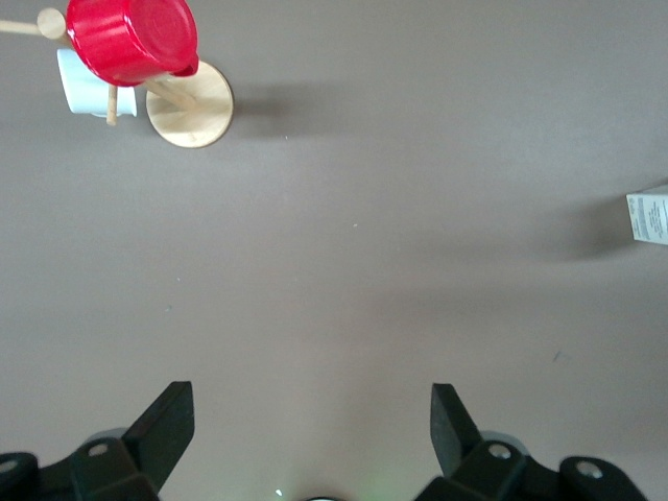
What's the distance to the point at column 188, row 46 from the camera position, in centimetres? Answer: 32 cm
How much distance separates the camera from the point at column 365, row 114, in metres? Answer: 0.59 m
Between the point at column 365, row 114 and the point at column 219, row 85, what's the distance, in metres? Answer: 0.21 m
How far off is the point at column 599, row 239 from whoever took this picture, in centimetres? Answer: 62 cm
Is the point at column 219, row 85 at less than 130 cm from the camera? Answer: Yep
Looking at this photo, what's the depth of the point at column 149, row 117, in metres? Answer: 0.59 m
